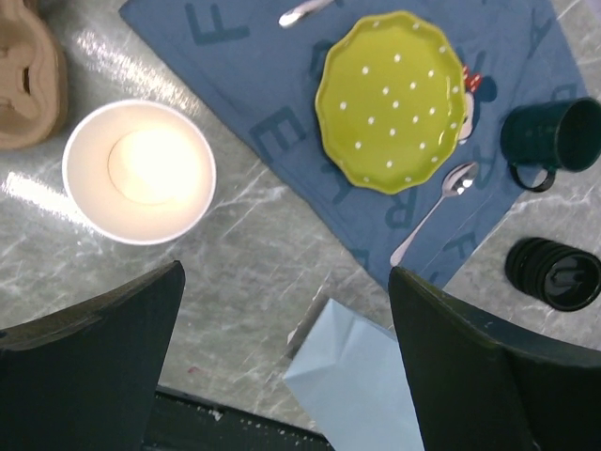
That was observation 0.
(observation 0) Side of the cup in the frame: left.
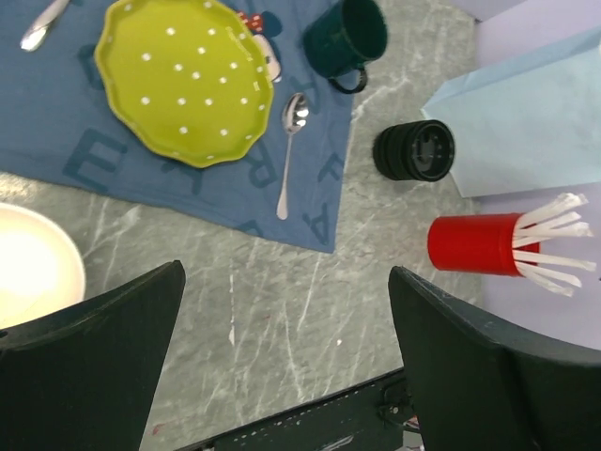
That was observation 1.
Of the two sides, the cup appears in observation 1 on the right.
